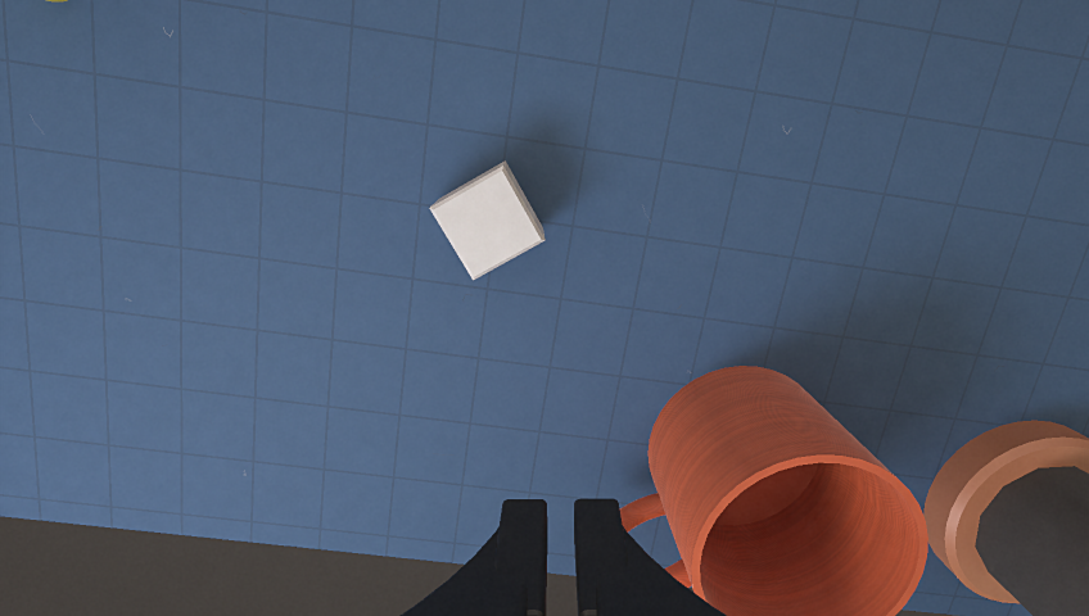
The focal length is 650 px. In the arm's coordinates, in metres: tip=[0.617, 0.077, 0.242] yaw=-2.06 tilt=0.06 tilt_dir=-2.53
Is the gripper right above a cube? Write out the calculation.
Cube: at (488, 221)
Going straight down, the gripper lands at: (538, 293)
Error right in the image ≈ -0.020 m
Error up in the image ≈ 0.037 m
Image right, in the arm's axes = (cos(yaw), sin(yaw)) = (cos(-2.06), sin(-2.06)) = (-0.470, -0.883)
Image up, in the arm's axes = (-sin(yaw), cos(yaw)) = (0.883, -0.470)
Move = error right × image right + error up × image up = -0.020 × (-0.470, -0.883) + 0.037 × (0.883, -0.470) = (0.042, 0.000) m
Target = tip + move = (0.617, 0.077) + (0.042, 0.000) = (0.659, 0.077) m
Length of the move = √(0.042² + 0.000²) = 0.042 m
Lined up (within 0.02 m)? 0.042 ≥ 0.02, so no
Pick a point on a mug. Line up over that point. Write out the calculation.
Mug: at (787, 515)
Going straight down, the gripper lands at: (538, 293)
Error right in the image ≈ 0.116 m
Error up in the image ≈ -0.109 m
Image right, in the arm's axes = (cos(yaw), sin(yaw)) = (cos(-2.06), sin(-2.06)) = (-0.470, -0.883)
Image up, in the arm's axes = (-sin(yaw), cos(yaw)) = (0.883, -0.470)
Move = error right × image right + error up × image up = 0.116 × (-0.470, -0.883) + (-0.109) × (0.883, -0.470) = (-0.151, -0.051) m
Target = tip + move = (0.617, 0.077) + (-0.151, -0.051) = (0.466, 0.026) m
Length of the move = √((-0.151)² + (-0.051)²) = 0.159 m
Lined up to begin with (within 0.02 m)? 0.159 ≥ 0.02, so no
